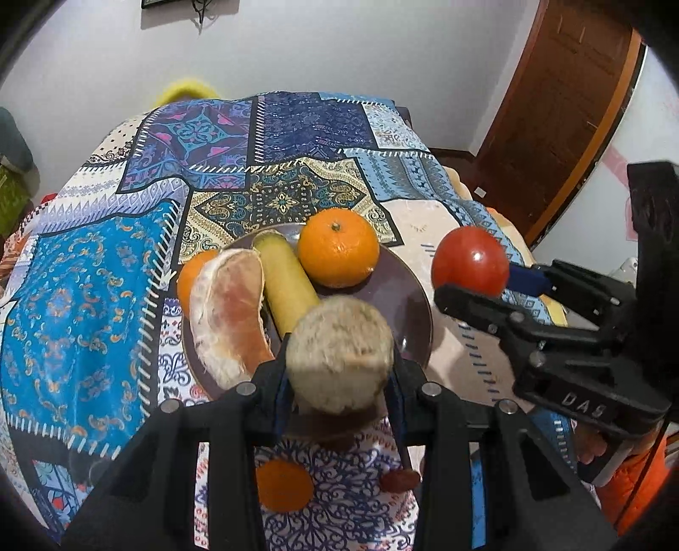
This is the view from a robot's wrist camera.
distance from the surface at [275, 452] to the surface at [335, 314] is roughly 120 millimetres
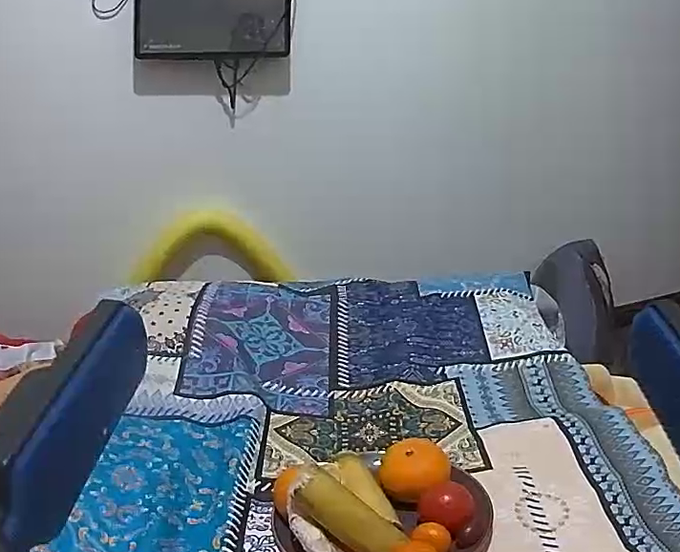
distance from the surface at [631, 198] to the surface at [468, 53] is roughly 804 millimetres
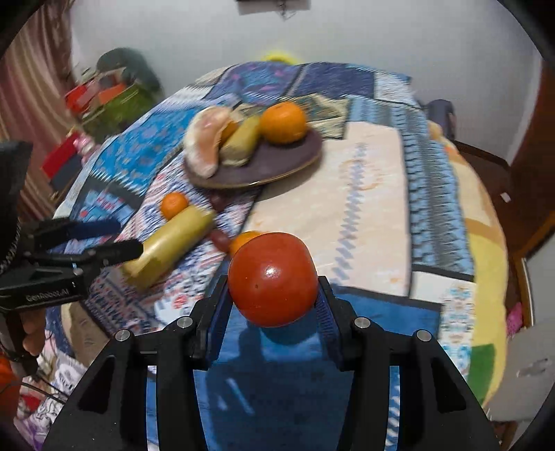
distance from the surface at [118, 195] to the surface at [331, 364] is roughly 349 millimetres
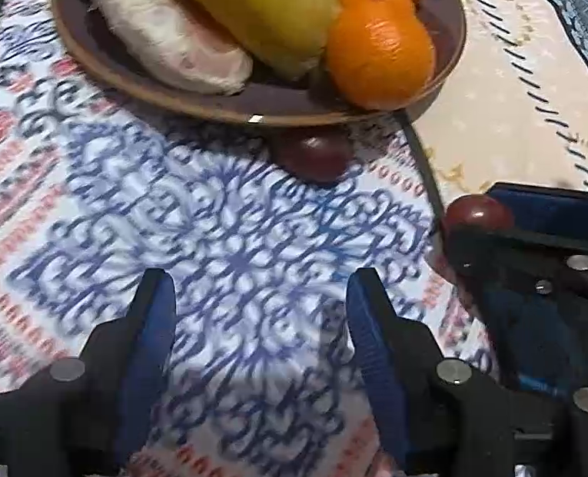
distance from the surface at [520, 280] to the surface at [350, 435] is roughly 67 millimetres
